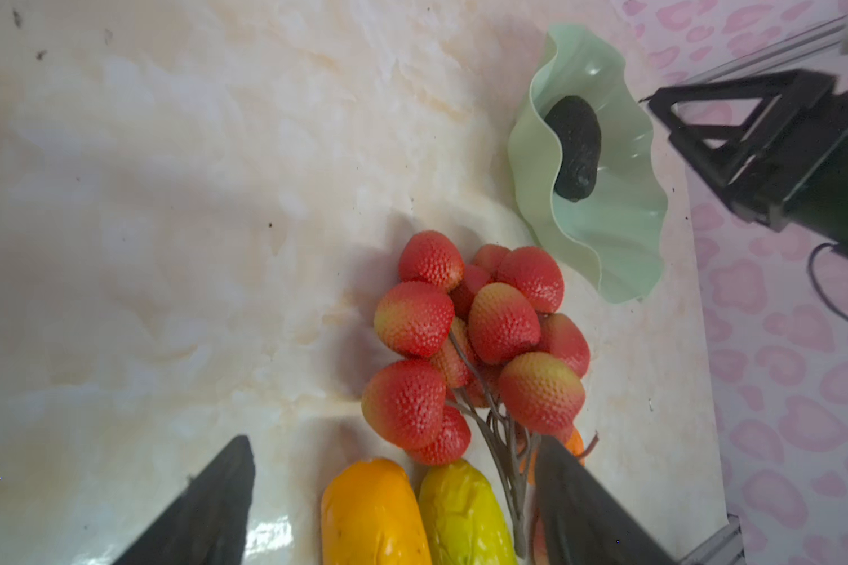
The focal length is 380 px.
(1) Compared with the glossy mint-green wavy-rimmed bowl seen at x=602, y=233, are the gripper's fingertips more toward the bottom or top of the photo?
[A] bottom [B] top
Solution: [A] bottom
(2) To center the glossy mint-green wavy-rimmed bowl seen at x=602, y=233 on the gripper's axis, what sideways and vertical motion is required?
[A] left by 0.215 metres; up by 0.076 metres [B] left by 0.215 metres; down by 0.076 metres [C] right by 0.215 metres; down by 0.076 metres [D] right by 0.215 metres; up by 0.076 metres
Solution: [C] right by 0.215 metres; down by 0.076 metres
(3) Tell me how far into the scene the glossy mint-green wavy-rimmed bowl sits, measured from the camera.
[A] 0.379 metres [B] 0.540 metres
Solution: [A] 0.379 metres
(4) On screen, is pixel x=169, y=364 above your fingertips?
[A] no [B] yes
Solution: [B] yes
